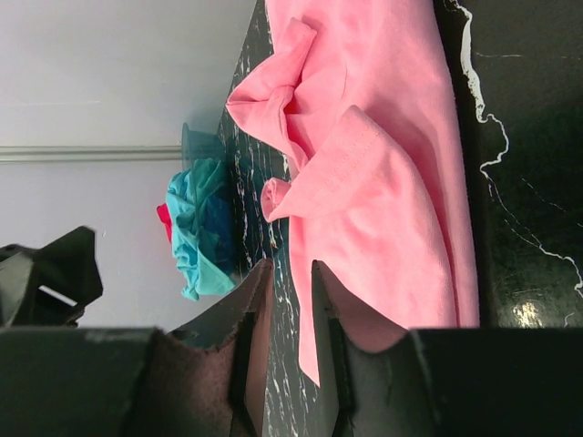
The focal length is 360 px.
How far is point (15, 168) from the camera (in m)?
0.786
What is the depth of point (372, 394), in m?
0.054
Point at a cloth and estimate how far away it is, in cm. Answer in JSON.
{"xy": [203, 248], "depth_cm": 66.4}
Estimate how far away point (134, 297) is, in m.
0.827
